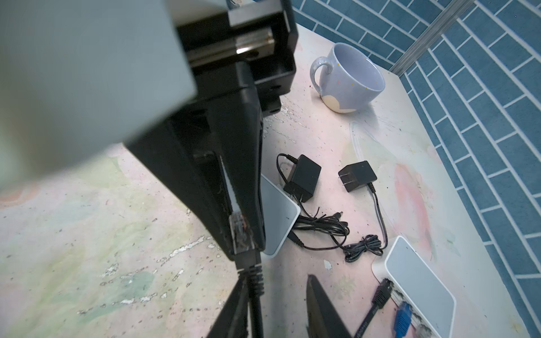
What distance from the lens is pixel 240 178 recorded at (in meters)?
0.087

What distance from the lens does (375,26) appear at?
583 mm

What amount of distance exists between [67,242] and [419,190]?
522 mm

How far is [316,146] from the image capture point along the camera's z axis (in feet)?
1.061

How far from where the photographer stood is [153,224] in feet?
0.595

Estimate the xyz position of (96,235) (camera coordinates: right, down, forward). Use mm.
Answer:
(-152, 46, 162)

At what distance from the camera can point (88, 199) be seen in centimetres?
17.0

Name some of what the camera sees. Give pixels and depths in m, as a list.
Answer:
- stiff boot (250, 266): 0.101 m

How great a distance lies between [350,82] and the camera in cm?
31.8

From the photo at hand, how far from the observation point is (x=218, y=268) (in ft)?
0.611

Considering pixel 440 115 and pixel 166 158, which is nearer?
pixel 166 158

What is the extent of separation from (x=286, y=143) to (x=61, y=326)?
279 millimetres

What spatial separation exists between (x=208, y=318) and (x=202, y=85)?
0.179 metres

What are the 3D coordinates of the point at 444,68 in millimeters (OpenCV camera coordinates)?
(500, -302, 562)

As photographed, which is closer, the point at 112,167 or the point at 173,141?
the point at 173,141

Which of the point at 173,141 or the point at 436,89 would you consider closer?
the point at 173,141

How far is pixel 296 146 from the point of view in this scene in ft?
1.002

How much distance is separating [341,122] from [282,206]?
0.249 metres
